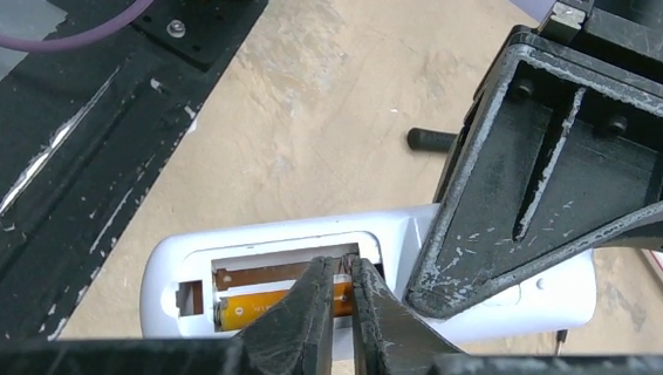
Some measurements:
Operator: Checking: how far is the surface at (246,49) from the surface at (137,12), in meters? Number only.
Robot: 0.111
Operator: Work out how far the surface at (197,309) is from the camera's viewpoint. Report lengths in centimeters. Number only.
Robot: 14.8
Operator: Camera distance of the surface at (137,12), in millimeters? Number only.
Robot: 316
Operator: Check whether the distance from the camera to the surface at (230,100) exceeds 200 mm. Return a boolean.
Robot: true
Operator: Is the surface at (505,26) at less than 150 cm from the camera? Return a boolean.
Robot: true
